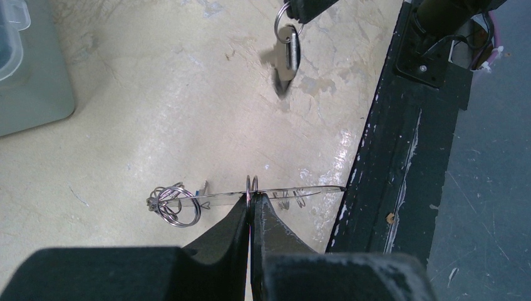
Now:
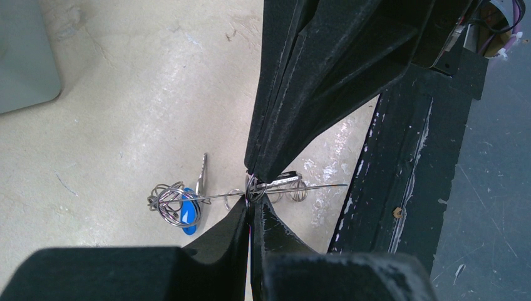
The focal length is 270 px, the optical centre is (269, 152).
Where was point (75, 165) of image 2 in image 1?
[86, 177]
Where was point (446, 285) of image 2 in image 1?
[440, 288]
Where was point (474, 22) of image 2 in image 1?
[457, 39]
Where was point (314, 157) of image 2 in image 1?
[309, 166]
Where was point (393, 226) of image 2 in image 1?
[387, 231]
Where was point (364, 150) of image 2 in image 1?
[357, 159]
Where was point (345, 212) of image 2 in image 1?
[340, 218]
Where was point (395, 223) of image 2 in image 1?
[388, 228]
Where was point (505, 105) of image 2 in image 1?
[490, 114]
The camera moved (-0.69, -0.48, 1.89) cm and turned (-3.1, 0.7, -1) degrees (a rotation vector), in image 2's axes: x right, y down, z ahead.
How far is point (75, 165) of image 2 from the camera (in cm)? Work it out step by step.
In image 1: (86, 177)
Lens distortion: small
Without the rotation = (86, 177) rotated by (3.1, -0.7, 1) degrees = (81, 159)
Shift in x = 81 - 75 = 6 px, too small to triangulate
Estimated depth ≈ 26.6 cm
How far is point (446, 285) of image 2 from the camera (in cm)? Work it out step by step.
In image 1: (440, 288)
Lens distortion: small
Without the rotation = (440, 288) rotated by (3.1, -0.7, 1) degrees = (429, 272)
Shift in x = 429 - 446 = -17 px
Pixels from centre = 429 - 269 = 160 px
Depth = (focal length · move right - pixels from centre · move ahead) / shift = (270 · (-0.69) - 160 · 1.89) / (-17) = (-186.3 - 302.4) / (-17) = -488.7 / (-17) = 28.7 cm
